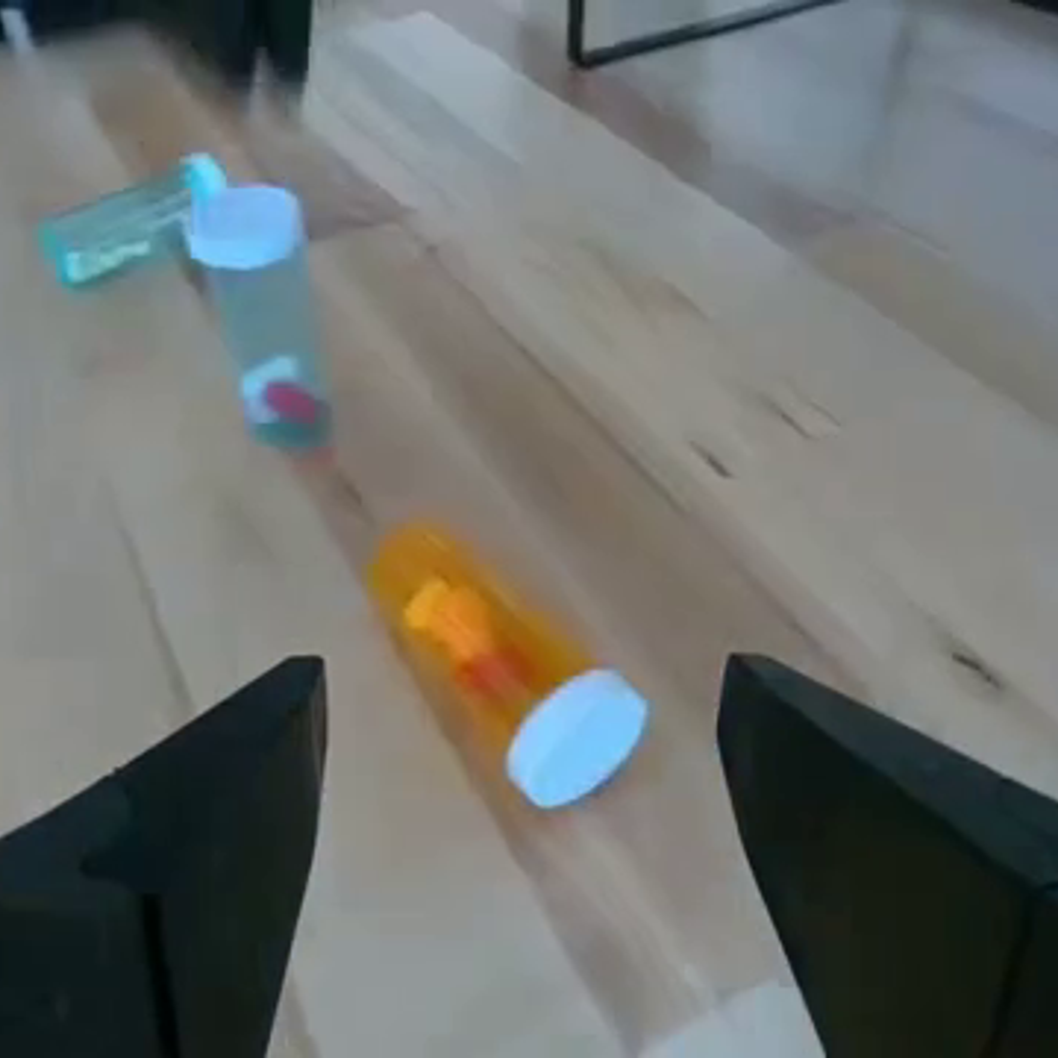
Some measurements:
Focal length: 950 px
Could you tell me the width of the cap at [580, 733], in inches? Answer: 1 inch
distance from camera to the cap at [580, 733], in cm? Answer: 17 centimeters
